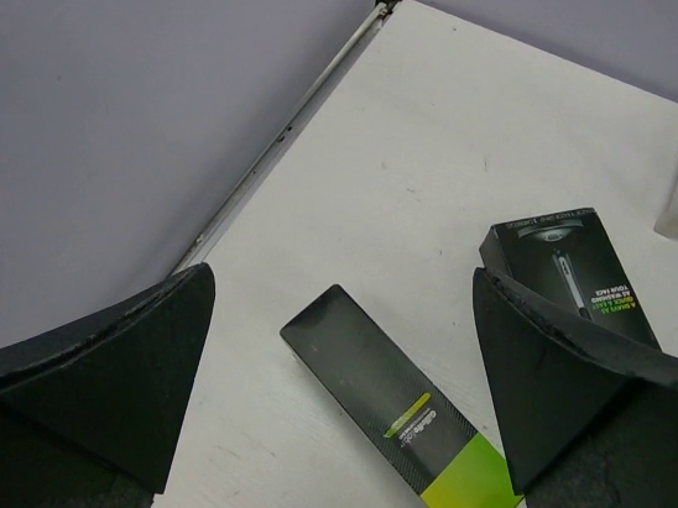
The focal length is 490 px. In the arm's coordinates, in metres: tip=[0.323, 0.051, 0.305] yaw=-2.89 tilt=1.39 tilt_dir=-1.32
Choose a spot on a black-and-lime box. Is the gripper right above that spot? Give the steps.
Black-and-lime box: at (436, 450)
Where the gripper would land: (350, 386)
Gap right in the image ≈ 0.054 m
Gap up in the image ≈ -0.038 m
Image right, in the arm's axes = (cos(yaw), sin(yaw)) = (cos(-2.89), sin(-2.89)) = (-0.969, -0.249)
Image up, in the arm's axes = (-sin(yaw), cos(yaw)) = (0.249, -0.969)
Move = gap right × image right + gap up × image up = 0.054 × (-0.969, -0.249) + (-0.038) × (0.249, -0.969) = (-0.062, 0.023) m
New position = tip + move = (0.323, 0.051) + (-0.062, 0.023) = (0.261, 0.074) m
Distance to move = √((-0.062)² + 0.023²) = 0.066 m
Lined up (within 0.02 m)? 0.066 ≥ 0.02, so no
